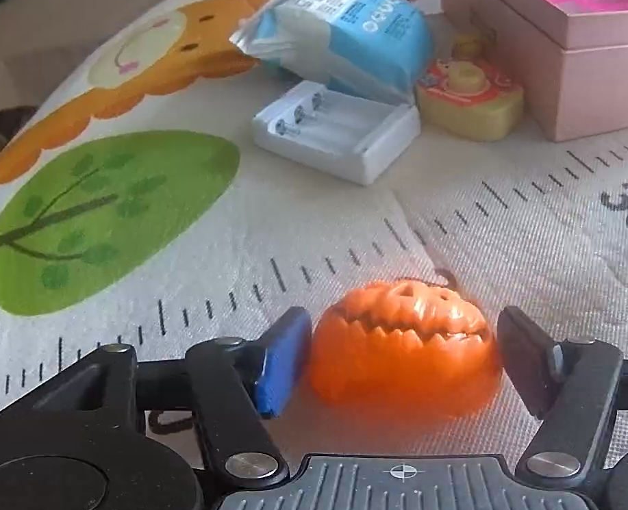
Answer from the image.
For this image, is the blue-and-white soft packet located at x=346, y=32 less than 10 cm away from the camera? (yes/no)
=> no
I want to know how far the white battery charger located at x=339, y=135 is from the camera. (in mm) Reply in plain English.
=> From the viewpoint of this photo, the white battery charger located at x=339, y=135 is 246 mm away.
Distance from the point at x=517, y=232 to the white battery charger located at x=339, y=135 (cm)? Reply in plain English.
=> The 3D distance between the white battery charger located at x=339, y=135 and the point at x=517, y=232 comes to 10.0 cm.
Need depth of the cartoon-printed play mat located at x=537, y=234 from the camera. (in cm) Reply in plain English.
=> Seen from the camera, the cartoon-printed play mat located at x=537, y=234 lies at a depth of 19.1 cm.
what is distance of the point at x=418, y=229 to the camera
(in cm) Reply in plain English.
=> From the lens, the point at x=418, y=229 is about 20.6 cm away.
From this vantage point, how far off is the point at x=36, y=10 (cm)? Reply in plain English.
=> From the lens, the point at x=36, y=10 is about 101.8 cm away.
